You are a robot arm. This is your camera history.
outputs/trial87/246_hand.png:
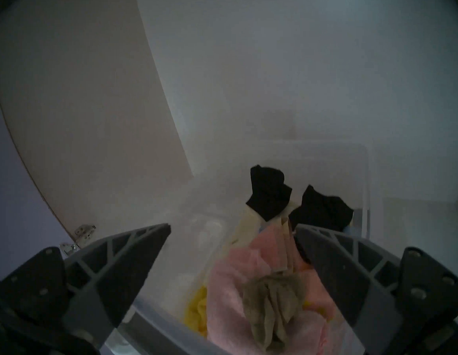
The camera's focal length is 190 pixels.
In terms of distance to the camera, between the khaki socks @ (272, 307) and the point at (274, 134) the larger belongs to the point at (274, 134).
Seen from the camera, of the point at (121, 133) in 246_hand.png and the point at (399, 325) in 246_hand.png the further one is the point at (121, 133) in 246_hand.png.
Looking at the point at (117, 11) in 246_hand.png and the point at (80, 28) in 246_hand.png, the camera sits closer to the point at (80, 28) in 246_hand.png.
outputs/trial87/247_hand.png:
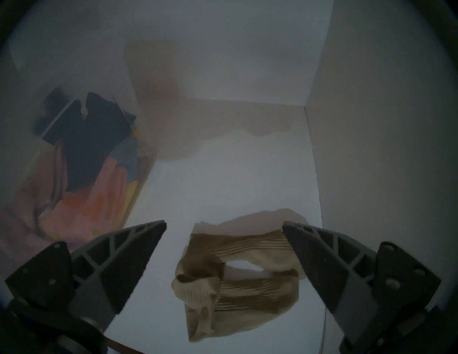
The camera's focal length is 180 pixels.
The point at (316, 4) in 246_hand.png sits 34.6 centimeters from the camera.
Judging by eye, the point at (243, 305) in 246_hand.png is 24.3 centimeters from the camera.
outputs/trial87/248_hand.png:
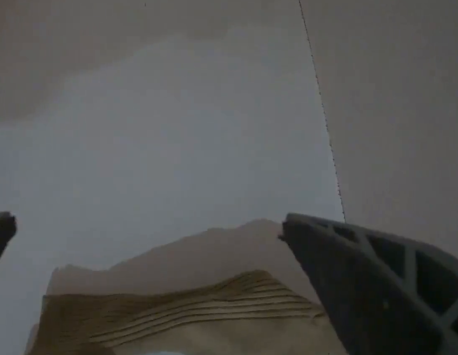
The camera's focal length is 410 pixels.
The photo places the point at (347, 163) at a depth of 31.3 centimeters.
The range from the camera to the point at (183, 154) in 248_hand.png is 32.2 centimeters.
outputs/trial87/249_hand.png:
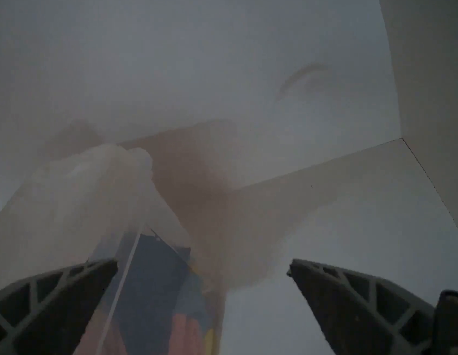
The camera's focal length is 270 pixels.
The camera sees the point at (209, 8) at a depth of 32.6 centimeters.
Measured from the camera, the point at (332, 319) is 8.2 centimeters away.
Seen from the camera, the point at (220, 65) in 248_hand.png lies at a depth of 36.9 centimeters.
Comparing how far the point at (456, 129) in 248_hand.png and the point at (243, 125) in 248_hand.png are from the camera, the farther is the point at (243, 125) in 248_hand.png.
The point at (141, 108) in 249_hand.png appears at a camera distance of 42.1 centimeters.
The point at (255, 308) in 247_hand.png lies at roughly 19.0 centimeters from the camera.
